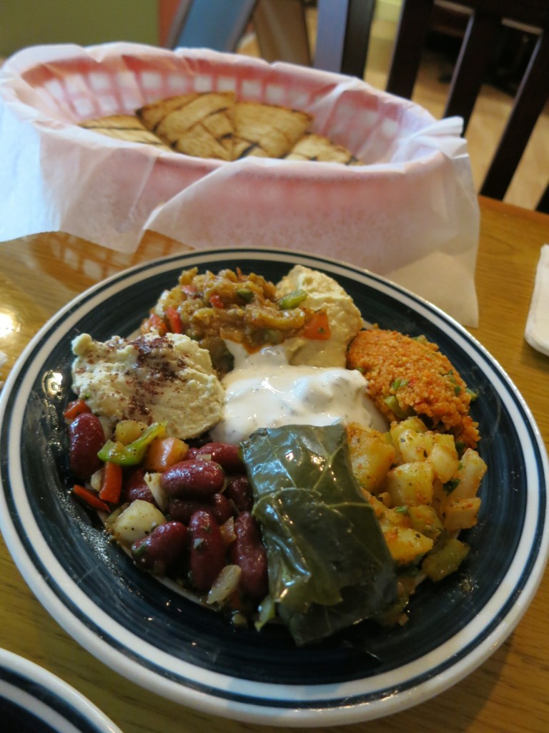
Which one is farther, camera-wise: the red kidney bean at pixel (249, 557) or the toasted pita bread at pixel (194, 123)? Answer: toasted pita bread
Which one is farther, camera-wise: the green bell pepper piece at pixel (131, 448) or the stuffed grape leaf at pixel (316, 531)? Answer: green bell pepper piece
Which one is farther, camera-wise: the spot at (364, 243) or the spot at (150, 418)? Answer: spot at (364, 243)
